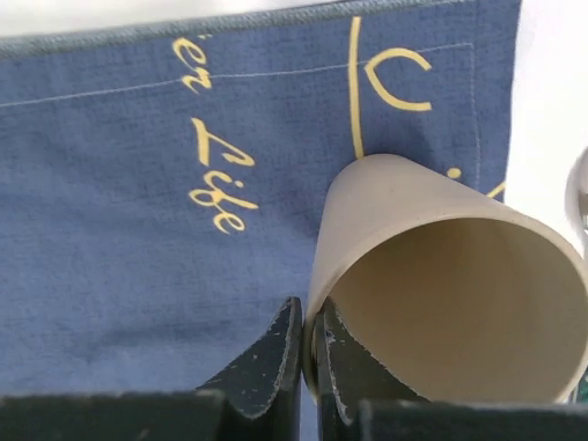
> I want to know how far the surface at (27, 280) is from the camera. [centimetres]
26.1 centimetres.
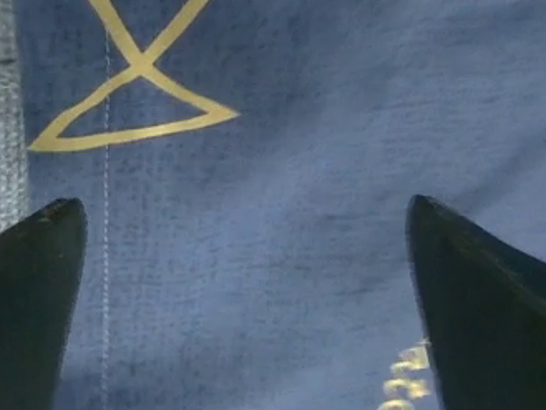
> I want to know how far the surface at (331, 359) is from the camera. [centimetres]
24.0 centimetres.
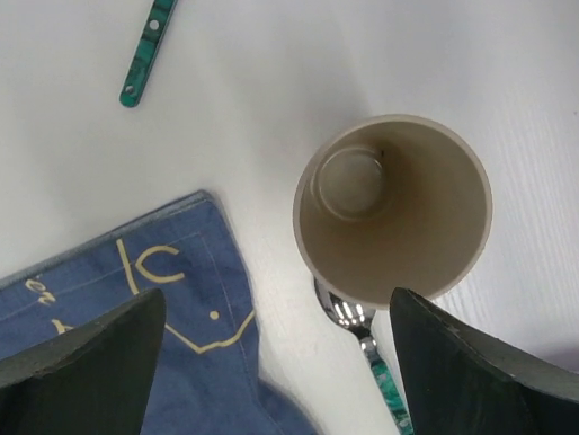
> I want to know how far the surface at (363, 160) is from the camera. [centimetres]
31.3 centimetres.
